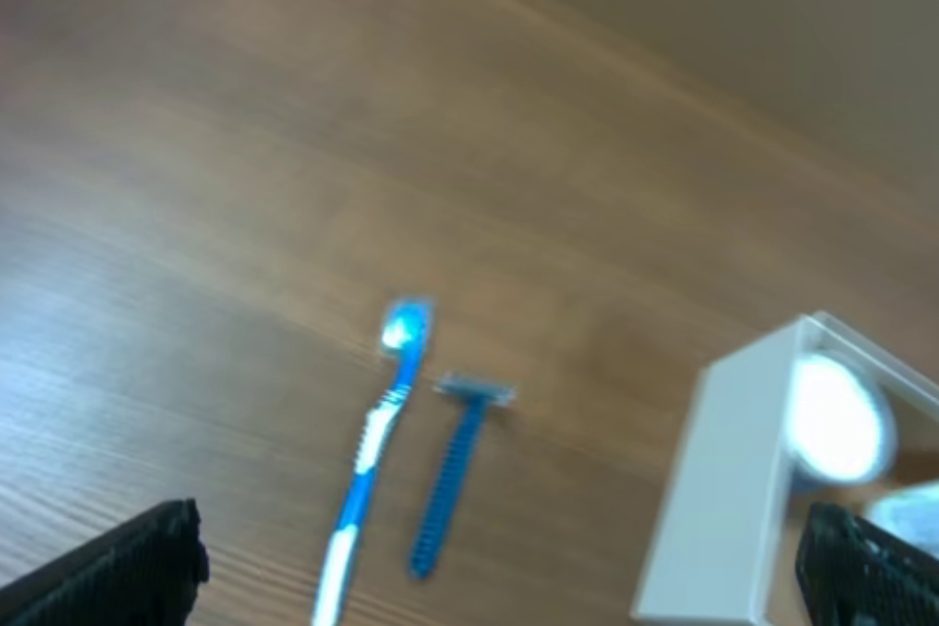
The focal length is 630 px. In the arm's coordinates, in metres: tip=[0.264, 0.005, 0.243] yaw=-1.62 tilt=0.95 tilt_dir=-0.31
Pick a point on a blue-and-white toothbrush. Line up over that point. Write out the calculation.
Blue-and-white toothbrush: pixel (408, 321)
Going straight down, the gripper lands at: (329, 588)
Error right in the image ≈ 0.029 m
Error up in the image ≈ 0.154 m
Image right, in the arm's axes = (cos(yaw), sin(yaw)) = (cos(-1.62), sin(-1.62)) = (-0.049, -0.999)
Image up, in the arm's axes = (-sin(yaw), cos(yaw)) = (0.999, -0.049)
Move = error right · image right + error up · image up = 0.029 · (-0.049, -0.999) + 0.154 · (0.999, -0.049) = (0.152, -0.037) m
Goal = tip + move = (0.264, 0.005) + (0.152, -0.037) = (0.416, -0.032) m
Distance to move = √(0.152² + (-0.037)²) = 0.156 m
Already lined up (within 0.02 m)? 0.156 ≥ 0.02, so no
